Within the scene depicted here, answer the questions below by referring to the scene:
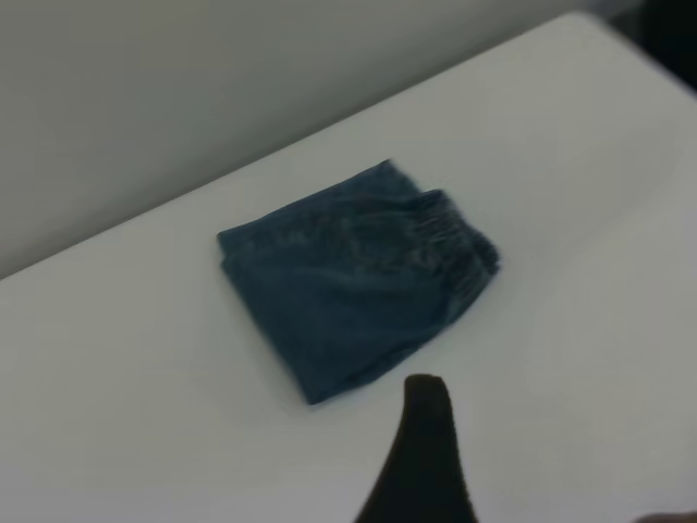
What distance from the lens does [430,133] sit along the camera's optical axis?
0.766 metres

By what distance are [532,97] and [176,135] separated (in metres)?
0.412

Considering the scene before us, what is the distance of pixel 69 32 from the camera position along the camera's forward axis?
55.6cm

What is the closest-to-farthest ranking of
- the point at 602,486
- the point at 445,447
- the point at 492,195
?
1. the point at 445,447
2. the point at 602,486
3. the point at 492,195

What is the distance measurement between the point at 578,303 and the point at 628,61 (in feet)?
1.263

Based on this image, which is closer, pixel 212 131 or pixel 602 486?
pixel 602 486

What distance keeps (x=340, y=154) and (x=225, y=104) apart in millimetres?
136

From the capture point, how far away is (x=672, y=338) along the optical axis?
0.580 m

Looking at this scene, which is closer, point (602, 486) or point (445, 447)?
point (445, 447)

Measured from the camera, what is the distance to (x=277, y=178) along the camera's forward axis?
74.2 cm

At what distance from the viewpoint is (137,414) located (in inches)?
22.99

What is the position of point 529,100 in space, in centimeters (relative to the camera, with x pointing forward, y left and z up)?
(79.1, -20.5, 19.9)

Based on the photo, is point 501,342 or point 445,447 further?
point 501,342

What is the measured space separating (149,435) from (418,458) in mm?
523

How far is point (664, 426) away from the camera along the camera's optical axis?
1.745 feet

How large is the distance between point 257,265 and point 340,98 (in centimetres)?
25.3

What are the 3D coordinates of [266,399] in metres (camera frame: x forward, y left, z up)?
(0.582, 0.078, -0.113)

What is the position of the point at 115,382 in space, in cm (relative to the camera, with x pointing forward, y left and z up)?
(60.6, 21.6, -10.3)

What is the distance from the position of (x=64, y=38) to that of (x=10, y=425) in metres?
0.333

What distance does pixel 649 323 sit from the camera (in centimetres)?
59.1

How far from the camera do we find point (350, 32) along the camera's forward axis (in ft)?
2.359

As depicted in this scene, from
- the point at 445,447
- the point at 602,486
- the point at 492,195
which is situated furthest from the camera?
the point at 492,195

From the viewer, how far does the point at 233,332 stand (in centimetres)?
62.7
